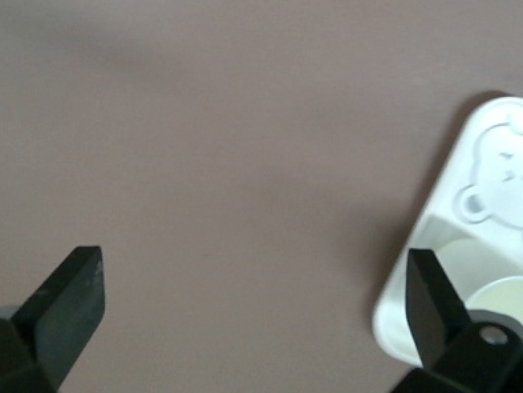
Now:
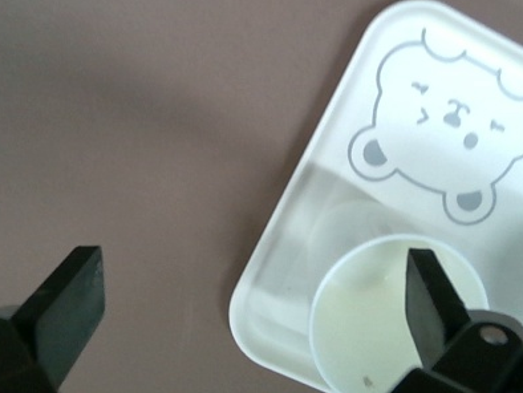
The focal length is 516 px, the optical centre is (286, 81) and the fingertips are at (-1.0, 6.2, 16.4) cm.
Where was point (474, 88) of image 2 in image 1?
out of view
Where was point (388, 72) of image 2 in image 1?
[482, 146]
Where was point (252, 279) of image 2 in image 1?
[390, 298]
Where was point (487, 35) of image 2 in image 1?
out of view
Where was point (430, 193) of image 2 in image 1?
[515, 230]
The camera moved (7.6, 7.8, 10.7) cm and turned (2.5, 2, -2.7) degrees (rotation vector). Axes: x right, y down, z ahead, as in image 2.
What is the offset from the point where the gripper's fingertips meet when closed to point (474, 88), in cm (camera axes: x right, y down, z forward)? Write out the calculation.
Same point in image 1: out of view, so can't triangulate
Depth by eye ≈ 28.9 cm
Right of the camera = (x − centre x) × depth ÷ focal length = (474 − 286) × 28.9 ÷ 516 = 10.5 cm
Down from the camera = (y − centre y) × depth ÷ focal length = (88 − 81) × 28.9 ÷ 516 = 0.4 cm
Offset = (right, down, depth) − fingertips = (10.5, 0.4, 28.9) − (-1.0, 6.2, 16.4) = (11.5, -5.8, 12.5) cm
Between the fingers? no
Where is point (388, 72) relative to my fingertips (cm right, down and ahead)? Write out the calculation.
Same point in image 1: (482, 146)
Lens distortion: small
With the camera's turn undone = (482, 146) rotated by (-2.5, -2, 2.7) degrees = (459, 177)
Disparity in y = 177 − 72 = 105 px
Pixels from centre = 177 − 81 = 96 px
Depth = (focal length × move down − pixels from centre × move ahead) ÷ disparity = (516 × 7.8 − 96 × 10.7) ÷ 105 = (4024.8 − 1027.2) ÷ 105 = 2997.6 ÷ 105 = 28.5 cm
Right of the camera = (x − centre x) × depth ÷ focal length = (388 − 286) × 28.5 ÷ 516 = 5.6 cm
Down from the camera = (y − centre y) × depth ÷ focal length = (72 − 81) × 28.5 ÷ 516 = -0.5 cm
Offset = (right, down, depth) − fingertips = (5.6, -0.5, 28.5) − (-1.0, 6.2, 16.4) = (6.6, -6.7, 12.1) cm
Between the fingers? no
